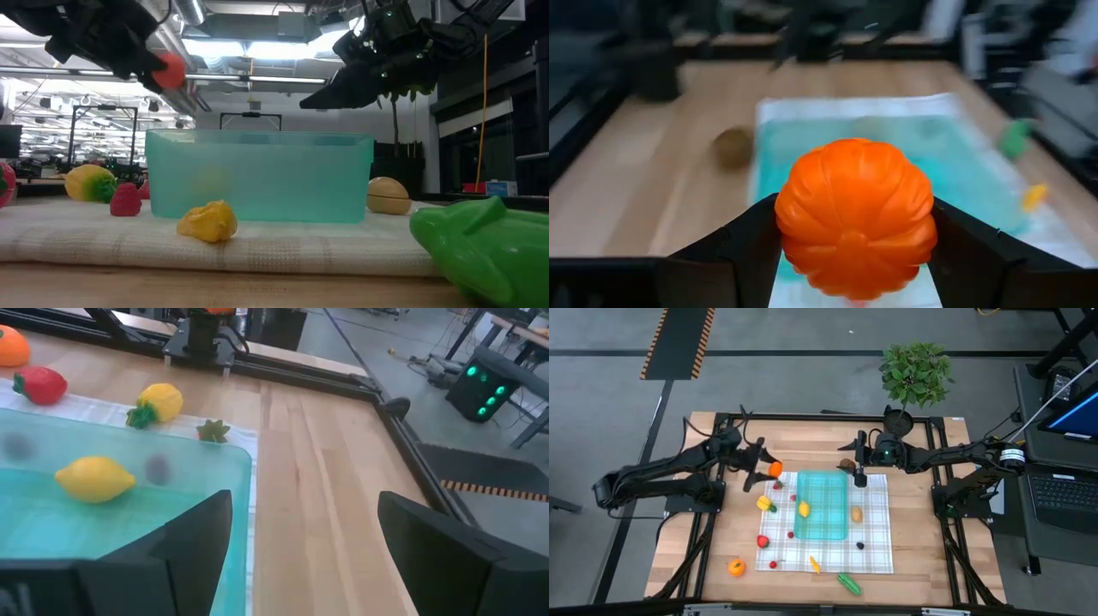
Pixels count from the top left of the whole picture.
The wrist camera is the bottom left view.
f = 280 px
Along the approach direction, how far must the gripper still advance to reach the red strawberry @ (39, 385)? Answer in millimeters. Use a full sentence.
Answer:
For the fingertips to be even with the red strawberry @ (39, 385), the arm must advance 234 mm.
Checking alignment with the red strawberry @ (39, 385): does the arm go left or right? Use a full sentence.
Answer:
Relative to my fingers, the red strawberry @ (39, 385) is on my left.
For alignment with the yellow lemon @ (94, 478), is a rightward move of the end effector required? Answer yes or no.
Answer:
No.
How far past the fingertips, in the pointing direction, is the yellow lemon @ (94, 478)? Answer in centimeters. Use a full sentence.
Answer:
Measured along the approach axis, the fingertips are short of the yellow lemon @ (94, 478) by 12.6 cm.
